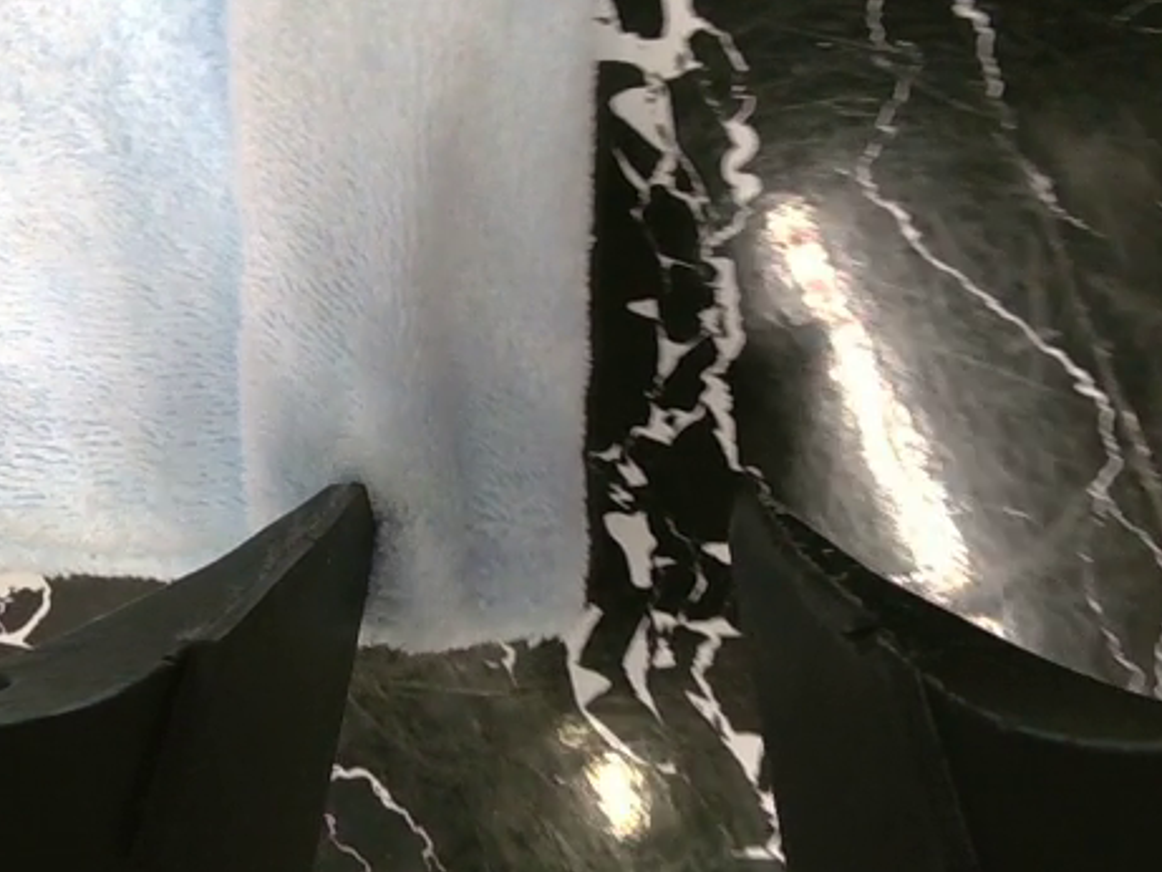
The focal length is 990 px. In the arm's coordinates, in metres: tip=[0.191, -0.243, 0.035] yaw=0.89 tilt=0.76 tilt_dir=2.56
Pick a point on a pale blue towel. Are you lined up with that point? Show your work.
Pale blue towel: at (56, 165)
Where the gripper would land if lowered vertically: (559, 508)
Offset right in the picture ≈ -0.080 m
Offset up in the picture ≈ 0.055 m
Picture right, in the arm's axes = (cos(yaw), sin(yaw)) = (cos(0.89), sin(0.89)) = (0.629, 0.777)
Picture up, in the arm's axes = (-sin(yaw), cos(yaw)) = (-0.777, 0.629)
Move = offset right × picture right + offset up × picture up = -0.080 × (0.629, 0.777) + 0.055 × (-0.777, 0.629) = (-0.093, -0.028) m
New position = tip + move = (0.191, -0.243) + (-0.093, -0.028) = (0.098, -0.271) m
Length of the move = √((-0.093)² + (-0.028)²) = 0.097 m
Lined up (within 0.02 m)? 0.097 ≥ 0.02, so no
